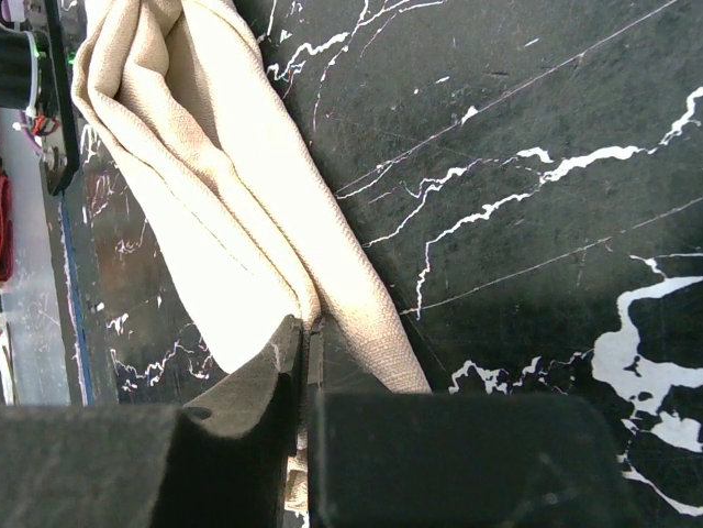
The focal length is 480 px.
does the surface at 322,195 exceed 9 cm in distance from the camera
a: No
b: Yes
b: Yes
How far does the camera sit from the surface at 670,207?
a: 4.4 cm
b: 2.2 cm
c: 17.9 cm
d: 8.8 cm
d: 8.8 cm
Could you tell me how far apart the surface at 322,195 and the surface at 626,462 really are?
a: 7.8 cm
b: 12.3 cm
b: 12.3 cm
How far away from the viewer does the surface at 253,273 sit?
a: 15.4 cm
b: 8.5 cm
a: 15.4 cm
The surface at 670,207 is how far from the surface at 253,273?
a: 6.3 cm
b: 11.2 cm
b: 11.2 cm
